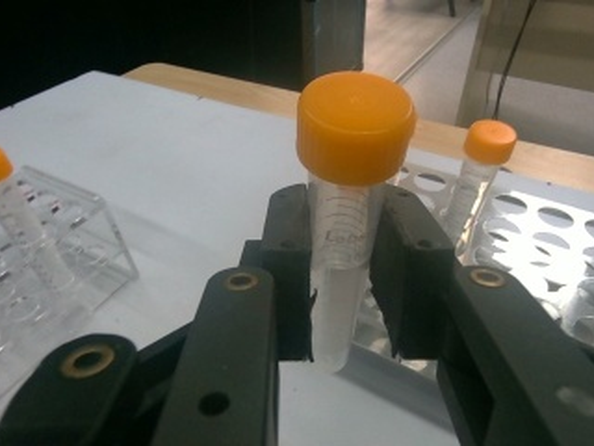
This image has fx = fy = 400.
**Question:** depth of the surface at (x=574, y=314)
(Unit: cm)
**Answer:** around 16.8 cm

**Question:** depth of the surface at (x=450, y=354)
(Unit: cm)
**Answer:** around 7.5 cm

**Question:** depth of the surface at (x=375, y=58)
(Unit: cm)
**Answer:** around 245.4 cm

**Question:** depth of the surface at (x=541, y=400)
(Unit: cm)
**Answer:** around 4.6 cm

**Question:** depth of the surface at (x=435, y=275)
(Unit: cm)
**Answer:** around 7.6 cm

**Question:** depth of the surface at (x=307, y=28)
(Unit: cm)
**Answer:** around 147.4 cm

